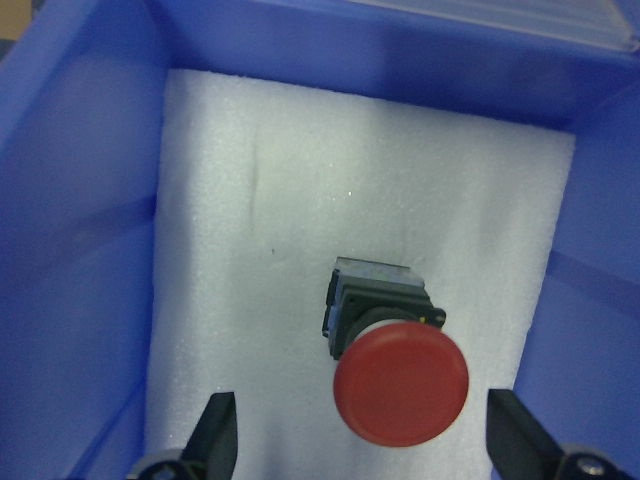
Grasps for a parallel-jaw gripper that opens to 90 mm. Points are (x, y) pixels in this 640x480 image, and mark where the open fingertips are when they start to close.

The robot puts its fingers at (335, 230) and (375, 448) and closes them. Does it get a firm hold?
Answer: Yes

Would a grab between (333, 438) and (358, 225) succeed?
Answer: Yes

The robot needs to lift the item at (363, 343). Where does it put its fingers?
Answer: [[299, 369], [475, 312]]

